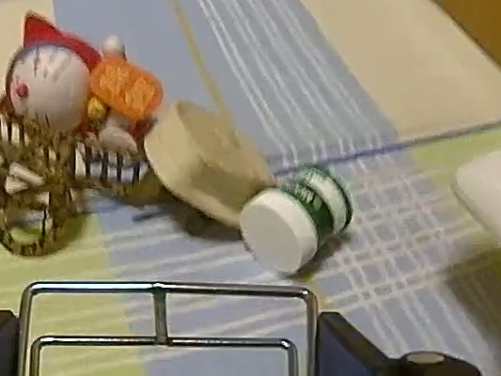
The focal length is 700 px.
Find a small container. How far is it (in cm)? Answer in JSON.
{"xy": [289, 220], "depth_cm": 24.6}
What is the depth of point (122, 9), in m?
0.401
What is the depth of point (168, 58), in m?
0.365
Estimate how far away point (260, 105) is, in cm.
33.7
